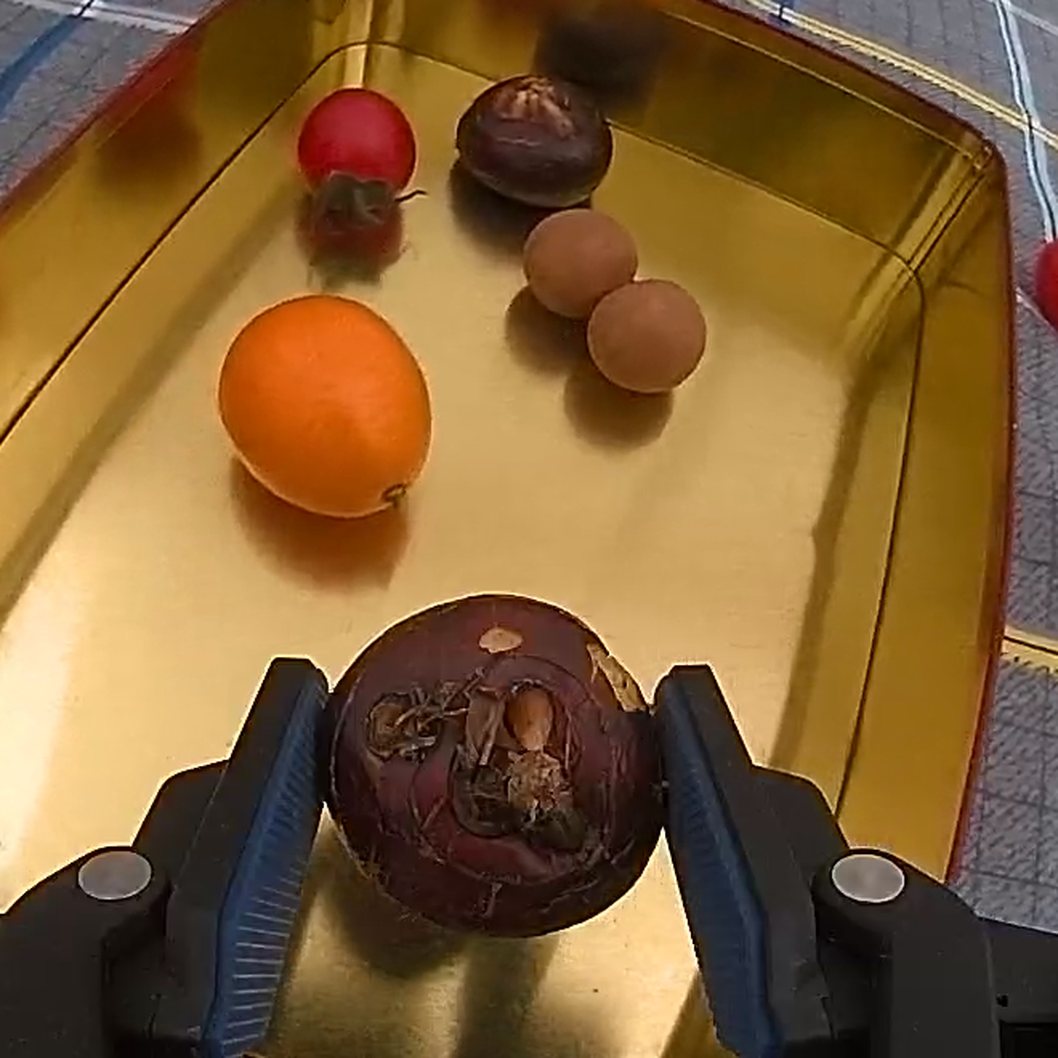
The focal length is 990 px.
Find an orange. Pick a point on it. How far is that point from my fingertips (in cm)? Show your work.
Where the fingertips would meet: pixel (484, 686), depth ≈ 13.1 cm
Orange: pixel (326, 403), depth ≈ 16.2 cm
Forward = object depth - fingertip depth = 16.2 - 13.1 = 3.1 cm
Right of the fingertips ≈ -2.6 cm
Down from the fingertips ≈ -3.9 cm
Total distance = sqrt(forward^2 + right^2 + down^2) = sqrt(3.1^2 + (-2.6)^2 + (-3.9)^2) = 5.6 cm
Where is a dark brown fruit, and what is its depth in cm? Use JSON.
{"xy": [534, 138], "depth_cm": 22.1}
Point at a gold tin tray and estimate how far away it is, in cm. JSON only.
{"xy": [972, 342], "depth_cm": 19.5}
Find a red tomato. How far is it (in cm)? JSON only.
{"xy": [356, 138], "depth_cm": 20.9}
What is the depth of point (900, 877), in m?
0.072
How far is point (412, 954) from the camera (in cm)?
14.4
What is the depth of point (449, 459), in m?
0.198
